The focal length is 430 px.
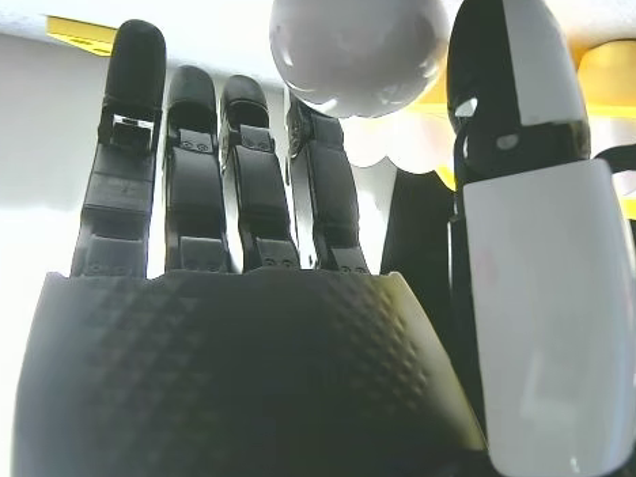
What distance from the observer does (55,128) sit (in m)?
0.306

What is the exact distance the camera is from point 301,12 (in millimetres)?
92

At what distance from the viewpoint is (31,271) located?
33.1 cm

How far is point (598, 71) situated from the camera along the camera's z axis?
5.50 inches

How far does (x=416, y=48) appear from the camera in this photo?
0.089m

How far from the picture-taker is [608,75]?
137 mm

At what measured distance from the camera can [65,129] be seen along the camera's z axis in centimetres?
31.1

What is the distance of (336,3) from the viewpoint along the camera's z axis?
89 millimetres

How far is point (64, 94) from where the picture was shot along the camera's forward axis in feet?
0.990
